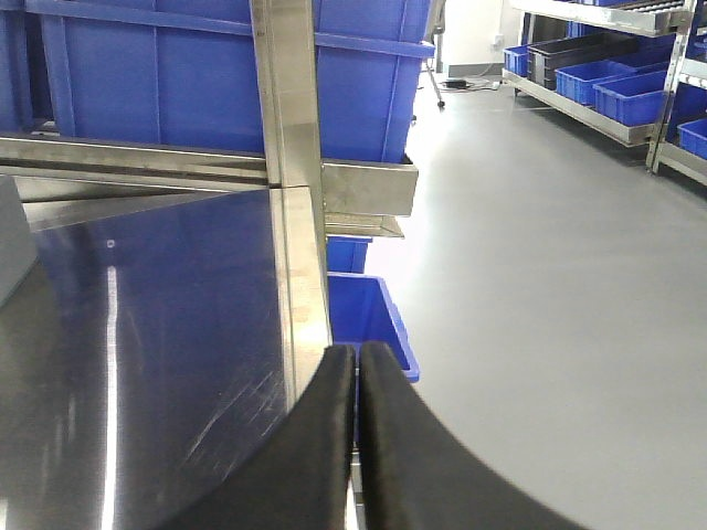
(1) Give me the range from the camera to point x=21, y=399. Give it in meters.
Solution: 0.337
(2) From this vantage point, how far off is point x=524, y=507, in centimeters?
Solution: 6.2
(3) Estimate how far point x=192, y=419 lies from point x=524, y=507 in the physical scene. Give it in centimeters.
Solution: 29.5
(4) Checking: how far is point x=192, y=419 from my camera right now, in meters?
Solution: 0.324
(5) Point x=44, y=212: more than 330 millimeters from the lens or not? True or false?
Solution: True.
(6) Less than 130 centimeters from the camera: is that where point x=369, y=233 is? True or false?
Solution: True.
